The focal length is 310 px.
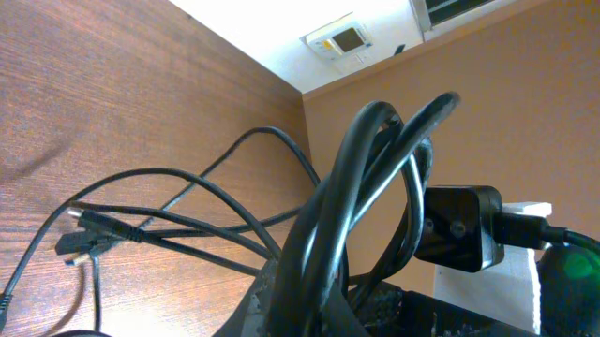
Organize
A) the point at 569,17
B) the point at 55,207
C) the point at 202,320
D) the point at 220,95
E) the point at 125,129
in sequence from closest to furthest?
the point at 55,207 < the point at 125,129 < the point at 202,320 < the point at 220,95 < the point at 569,17

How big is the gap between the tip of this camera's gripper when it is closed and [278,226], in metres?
0.585

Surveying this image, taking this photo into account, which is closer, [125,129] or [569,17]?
[125,129]

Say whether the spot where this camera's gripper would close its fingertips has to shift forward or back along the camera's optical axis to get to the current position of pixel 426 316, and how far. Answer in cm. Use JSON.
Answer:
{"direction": "forward", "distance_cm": 5.8}

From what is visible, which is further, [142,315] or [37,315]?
[142,315]

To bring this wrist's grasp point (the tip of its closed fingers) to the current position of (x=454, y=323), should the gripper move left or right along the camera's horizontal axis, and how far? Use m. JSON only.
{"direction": "right", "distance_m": 0.073}

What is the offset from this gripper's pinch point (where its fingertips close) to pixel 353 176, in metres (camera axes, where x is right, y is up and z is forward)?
(0.014, 0.032, -0.021)

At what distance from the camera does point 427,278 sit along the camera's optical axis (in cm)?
69.1

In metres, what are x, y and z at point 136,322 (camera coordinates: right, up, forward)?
(-0.200, -0.187, 0.367)

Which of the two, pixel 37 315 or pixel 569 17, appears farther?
pixel 569 17

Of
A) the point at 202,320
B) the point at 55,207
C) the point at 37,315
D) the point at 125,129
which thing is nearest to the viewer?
the point at 37,315

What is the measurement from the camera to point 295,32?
0.679 metres

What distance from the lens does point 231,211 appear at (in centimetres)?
55.6

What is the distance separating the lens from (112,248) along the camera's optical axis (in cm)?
36.1

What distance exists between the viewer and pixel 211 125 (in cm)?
56.3

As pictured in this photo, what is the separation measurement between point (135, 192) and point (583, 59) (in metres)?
0.886

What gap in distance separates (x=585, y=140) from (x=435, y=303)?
0.696m

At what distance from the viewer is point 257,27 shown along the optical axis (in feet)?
2.130

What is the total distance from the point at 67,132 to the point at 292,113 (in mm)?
581

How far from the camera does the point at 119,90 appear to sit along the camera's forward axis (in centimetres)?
42.2

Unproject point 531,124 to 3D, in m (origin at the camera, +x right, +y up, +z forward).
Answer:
(0.504, 0.099, 0.659)

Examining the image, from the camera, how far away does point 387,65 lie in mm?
839

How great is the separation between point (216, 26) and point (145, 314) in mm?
540

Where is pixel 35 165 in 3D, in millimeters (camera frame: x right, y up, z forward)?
(-279, 4, 317)

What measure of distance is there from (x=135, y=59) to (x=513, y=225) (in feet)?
1.658

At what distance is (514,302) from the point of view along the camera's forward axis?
16.8 cm
